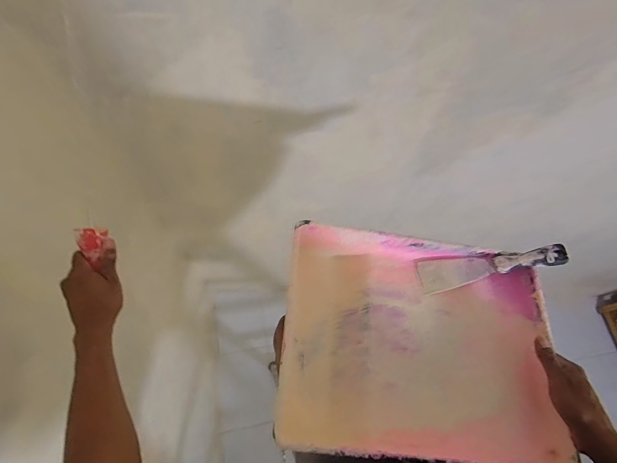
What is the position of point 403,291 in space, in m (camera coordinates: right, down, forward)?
(0.137, 0.087, 0.537)

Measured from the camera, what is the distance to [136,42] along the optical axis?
68.6cm

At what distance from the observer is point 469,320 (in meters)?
0.525

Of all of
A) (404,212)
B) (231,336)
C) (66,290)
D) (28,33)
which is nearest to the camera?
(66,290)

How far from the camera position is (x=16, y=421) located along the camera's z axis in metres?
0.558

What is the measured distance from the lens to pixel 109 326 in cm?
48.1

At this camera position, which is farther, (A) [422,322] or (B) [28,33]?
(B) [28,33]

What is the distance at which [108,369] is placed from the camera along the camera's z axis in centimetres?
42.8

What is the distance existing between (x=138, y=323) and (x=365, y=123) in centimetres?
86.5

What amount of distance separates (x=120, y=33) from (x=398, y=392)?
2.431 feet

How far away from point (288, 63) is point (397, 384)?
0.626 m

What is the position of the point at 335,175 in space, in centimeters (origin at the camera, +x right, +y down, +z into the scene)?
(7.8, -16.0, 106.6)

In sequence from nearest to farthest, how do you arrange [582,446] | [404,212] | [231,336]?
[582,446] → [404,212] → [231,336]

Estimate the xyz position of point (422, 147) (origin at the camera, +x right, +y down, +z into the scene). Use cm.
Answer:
(31.8, -23.4, 103.5)

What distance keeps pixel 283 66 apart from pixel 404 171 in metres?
0.489

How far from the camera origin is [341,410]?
1.512 ft

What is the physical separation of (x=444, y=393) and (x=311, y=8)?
2.113ft

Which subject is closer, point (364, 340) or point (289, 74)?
point (364, 340)

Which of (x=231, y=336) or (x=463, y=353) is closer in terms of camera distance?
(x=463, y=353)

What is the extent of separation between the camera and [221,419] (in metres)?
2.027

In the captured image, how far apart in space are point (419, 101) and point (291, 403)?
71.5cm

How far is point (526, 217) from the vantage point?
1.201 metres

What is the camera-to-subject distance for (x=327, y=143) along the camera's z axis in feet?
3.226
